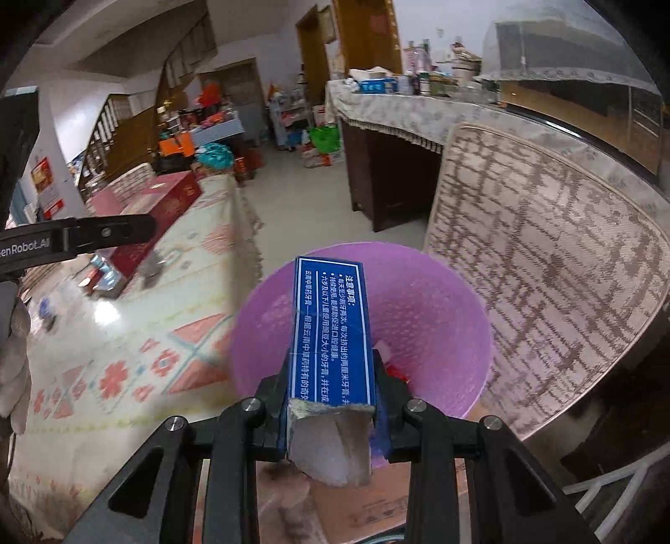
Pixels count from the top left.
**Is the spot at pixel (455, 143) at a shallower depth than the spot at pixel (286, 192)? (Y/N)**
Y.

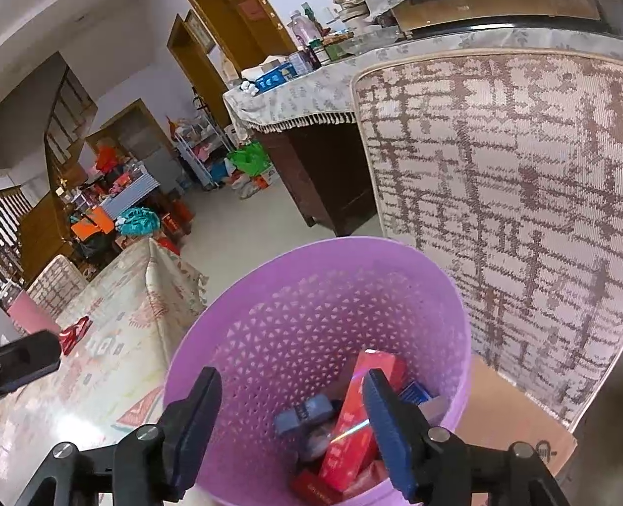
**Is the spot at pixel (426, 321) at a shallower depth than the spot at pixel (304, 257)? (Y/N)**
Y.

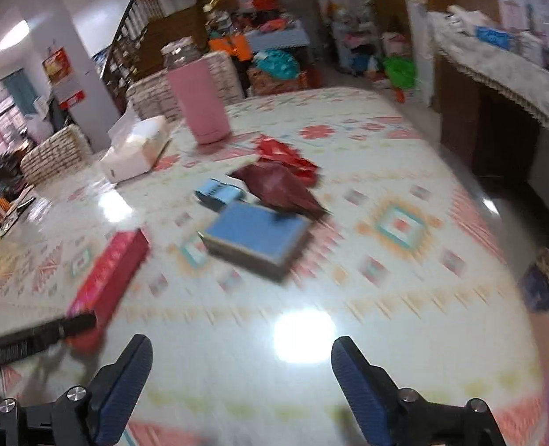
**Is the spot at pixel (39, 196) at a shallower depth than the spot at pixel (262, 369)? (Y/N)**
N.

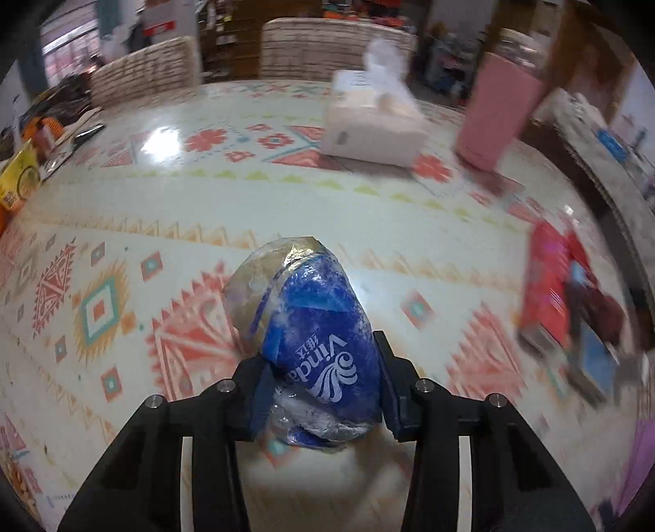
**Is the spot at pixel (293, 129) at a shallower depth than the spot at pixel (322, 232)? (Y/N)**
N.

